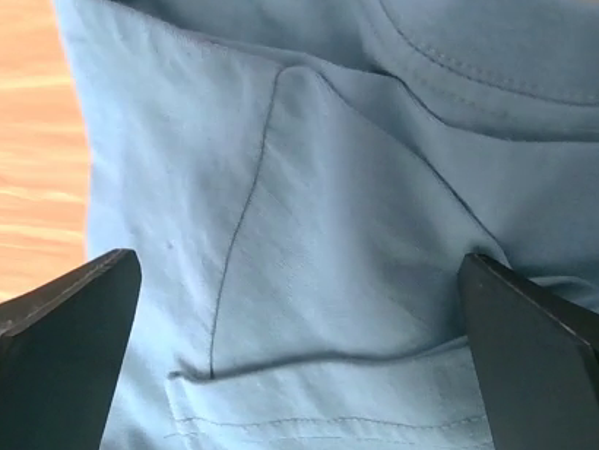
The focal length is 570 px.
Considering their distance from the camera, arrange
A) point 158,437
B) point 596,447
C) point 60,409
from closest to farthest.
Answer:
1. point 596,447
2. point 60,409
3. point 158,437

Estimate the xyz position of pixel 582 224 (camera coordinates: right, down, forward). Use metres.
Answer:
(0.063, 0.000, 0.127)

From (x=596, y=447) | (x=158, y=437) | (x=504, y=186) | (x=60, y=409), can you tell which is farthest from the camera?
(x=158, y=437)

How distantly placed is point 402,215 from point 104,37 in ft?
0.335

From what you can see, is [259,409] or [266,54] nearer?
[266,54]

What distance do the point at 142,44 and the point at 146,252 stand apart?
67 millimetres

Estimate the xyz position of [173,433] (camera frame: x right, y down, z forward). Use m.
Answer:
(-0.045, 0.074, 0.210)

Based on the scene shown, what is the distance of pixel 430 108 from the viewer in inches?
5.32

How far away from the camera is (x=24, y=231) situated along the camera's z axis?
245 mm

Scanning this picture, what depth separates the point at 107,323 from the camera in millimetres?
126

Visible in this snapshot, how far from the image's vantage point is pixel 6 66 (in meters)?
0.219

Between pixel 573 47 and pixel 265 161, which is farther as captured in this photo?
pixel 265 161

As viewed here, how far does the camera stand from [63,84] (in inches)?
8.08

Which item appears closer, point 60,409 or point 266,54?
point 60,409

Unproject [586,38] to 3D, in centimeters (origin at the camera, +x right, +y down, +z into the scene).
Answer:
(6.1, -3.9, 11.7)

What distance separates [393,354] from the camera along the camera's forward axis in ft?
0.507

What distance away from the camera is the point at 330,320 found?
16.1cm

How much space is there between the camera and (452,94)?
0.131 m

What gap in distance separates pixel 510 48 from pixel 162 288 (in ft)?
0.417

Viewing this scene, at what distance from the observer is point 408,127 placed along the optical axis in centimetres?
13.9

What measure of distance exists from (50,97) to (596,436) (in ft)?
0.665

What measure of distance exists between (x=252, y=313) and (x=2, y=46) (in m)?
0.145
